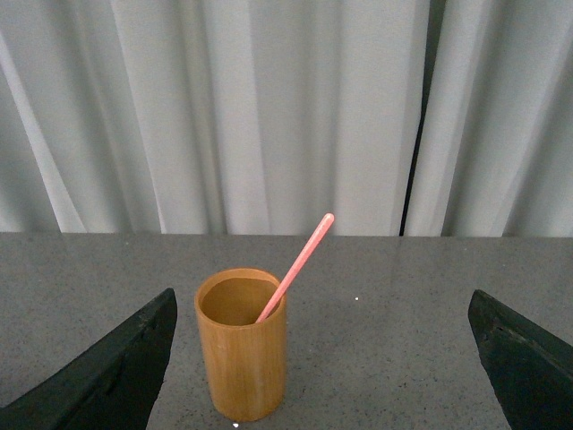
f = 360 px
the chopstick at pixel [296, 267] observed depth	29.8 cm
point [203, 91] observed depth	55.8 cm
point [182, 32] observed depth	50.1 cm
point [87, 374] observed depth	6.7 cm
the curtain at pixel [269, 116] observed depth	52.8 cm
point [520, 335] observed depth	7.9 cm
